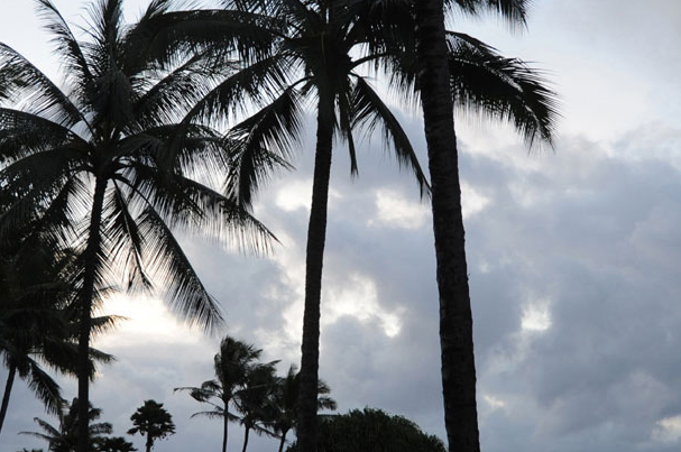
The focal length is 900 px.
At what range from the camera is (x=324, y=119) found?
56.5 feet

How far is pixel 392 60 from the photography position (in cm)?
1724

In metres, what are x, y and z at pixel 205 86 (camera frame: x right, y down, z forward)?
(-3.36, -3.46, 22.51)

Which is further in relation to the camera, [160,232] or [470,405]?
[160,232]

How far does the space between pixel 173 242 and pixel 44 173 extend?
3.57 m

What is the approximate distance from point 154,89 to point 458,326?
1465cm

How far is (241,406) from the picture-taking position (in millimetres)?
55142

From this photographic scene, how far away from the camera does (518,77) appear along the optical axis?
15.9 meters

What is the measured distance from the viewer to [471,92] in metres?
16.5

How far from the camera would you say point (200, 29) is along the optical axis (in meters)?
16.1

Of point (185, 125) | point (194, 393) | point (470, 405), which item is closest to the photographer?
point (470, 405)

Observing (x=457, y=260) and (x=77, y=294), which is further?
(x=77, y=294)

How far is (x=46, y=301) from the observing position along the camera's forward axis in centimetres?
3398

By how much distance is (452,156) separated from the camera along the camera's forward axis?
34.6 ft

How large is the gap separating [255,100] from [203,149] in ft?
9.76

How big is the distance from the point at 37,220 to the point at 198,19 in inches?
309

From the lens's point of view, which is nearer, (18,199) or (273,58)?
(273,58)

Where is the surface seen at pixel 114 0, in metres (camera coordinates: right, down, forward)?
(-5.78, -5.77, 23.21)

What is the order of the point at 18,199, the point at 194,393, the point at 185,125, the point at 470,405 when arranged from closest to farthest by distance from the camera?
the point at 470,405
the point at 185,125
the point at 18,199
the point at 194,393

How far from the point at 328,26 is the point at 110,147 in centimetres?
733

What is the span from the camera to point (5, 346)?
33.2 m

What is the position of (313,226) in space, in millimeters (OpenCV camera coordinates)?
(-519, 3, 17238)

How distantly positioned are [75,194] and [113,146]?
1.63 m
